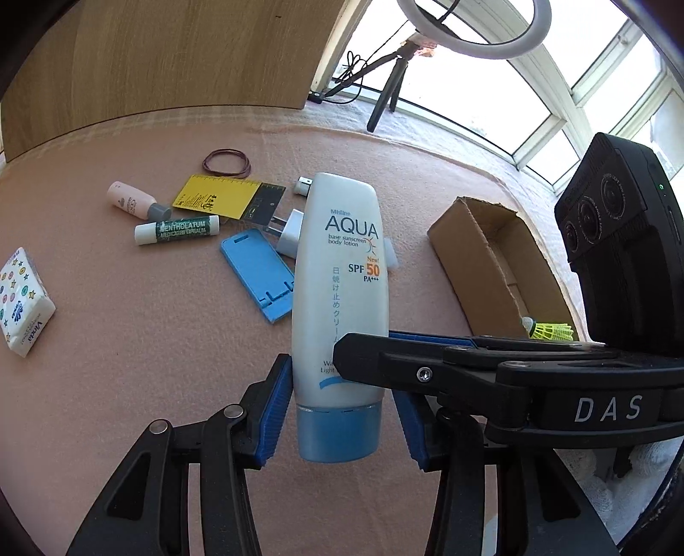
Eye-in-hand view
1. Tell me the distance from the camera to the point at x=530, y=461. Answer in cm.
4.7
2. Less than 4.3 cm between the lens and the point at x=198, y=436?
no
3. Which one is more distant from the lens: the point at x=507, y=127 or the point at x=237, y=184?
point at x=507, y=127
